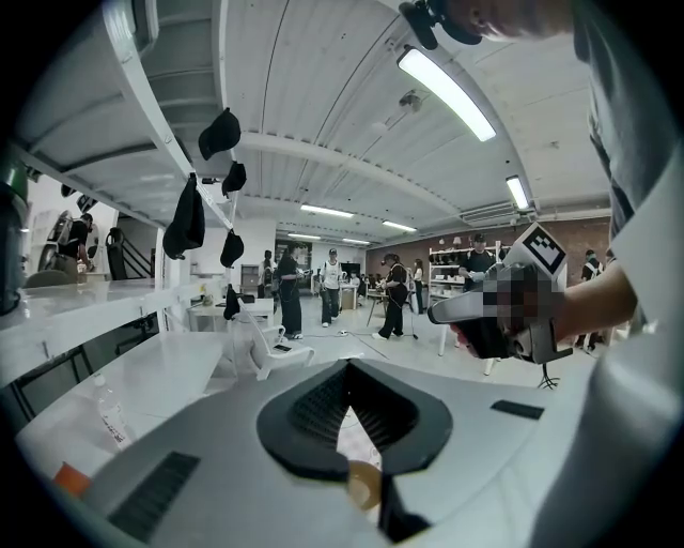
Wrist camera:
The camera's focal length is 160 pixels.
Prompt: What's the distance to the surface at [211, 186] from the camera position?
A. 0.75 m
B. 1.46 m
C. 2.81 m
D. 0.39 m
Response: C.

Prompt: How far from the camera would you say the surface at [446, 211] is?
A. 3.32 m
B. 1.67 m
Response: A.

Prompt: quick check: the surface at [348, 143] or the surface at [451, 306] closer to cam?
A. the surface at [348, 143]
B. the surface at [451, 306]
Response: B.

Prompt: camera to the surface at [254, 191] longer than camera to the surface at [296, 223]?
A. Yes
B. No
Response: B.

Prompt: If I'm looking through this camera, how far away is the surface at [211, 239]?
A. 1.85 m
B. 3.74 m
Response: B.

